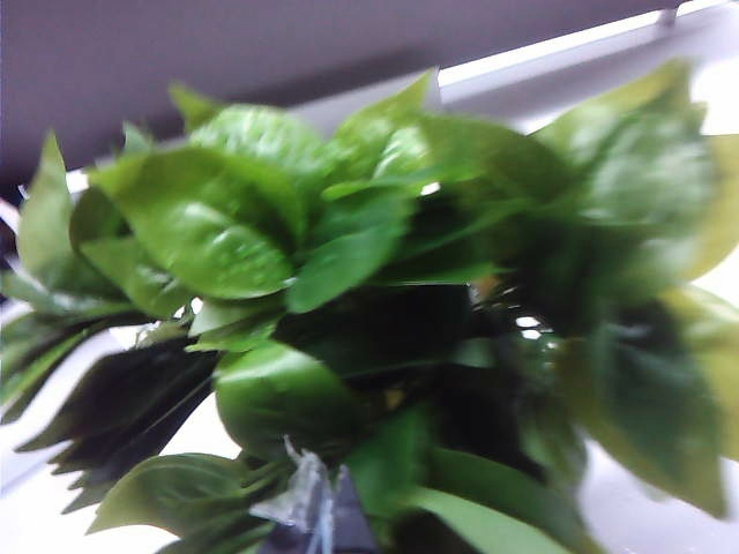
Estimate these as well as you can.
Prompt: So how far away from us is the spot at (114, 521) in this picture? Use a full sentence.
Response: Seen from the camera, the spot at (114, 521) lies at a depth of 165 mm.

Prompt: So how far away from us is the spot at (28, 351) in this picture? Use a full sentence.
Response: Seen from the camera, the spot at (28, 351) lies at a depth of 217 mm.

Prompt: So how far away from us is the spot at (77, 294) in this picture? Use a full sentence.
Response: Seen from the camera, the spot at (77, 294) lies at a depth of 224 mm.

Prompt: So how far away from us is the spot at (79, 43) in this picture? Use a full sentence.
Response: Seen from the camera, the spot at (79, 43) lies at a depth of 478 mm.

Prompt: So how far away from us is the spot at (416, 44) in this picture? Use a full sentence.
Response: Seen from the camera, the spot at (416, 44) lies at a depth of 579 mm.

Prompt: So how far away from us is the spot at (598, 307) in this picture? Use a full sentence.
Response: Seen from the camera, the spot at (598, 307) lies at a depth of 173 mm.

